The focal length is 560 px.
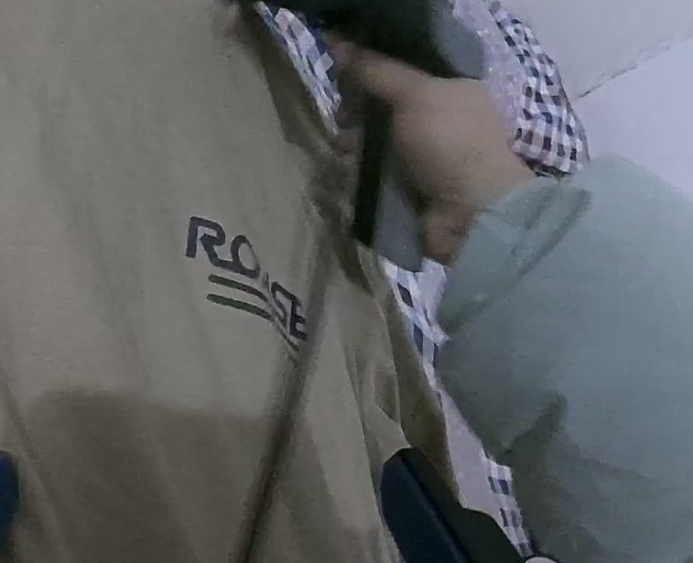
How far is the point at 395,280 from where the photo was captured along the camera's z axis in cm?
53.4

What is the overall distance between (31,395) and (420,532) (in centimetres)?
9.9

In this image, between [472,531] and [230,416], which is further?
[230,416]

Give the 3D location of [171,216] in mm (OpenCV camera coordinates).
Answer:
(-68, -26, 214)

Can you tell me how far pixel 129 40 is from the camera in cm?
24.3

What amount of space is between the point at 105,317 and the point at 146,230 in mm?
49

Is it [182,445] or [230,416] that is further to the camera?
[230,416]

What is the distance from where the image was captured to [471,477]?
22.12 inches

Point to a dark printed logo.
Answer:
[250, 286]

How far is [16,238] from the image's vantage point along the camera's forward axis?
0.140 meters

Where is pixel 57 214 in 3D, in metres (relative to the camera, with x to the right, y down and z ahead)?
(-0.090, -0.022, 0.160)

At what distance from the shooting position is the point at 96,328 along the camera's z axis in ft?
0.506

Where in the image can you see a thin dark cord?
[277,451]

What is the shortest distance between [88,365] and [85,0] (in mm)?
187

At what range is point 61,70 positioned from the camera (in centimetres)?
19.2

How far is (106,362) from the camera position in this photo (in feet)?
0.498

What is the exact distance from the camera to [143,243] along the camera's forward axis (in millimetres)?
192

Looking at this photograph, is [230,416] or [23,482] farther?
[230,416]

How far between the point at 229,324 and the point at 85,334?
7.3 cm

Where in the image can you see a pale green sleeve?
(644, 369)
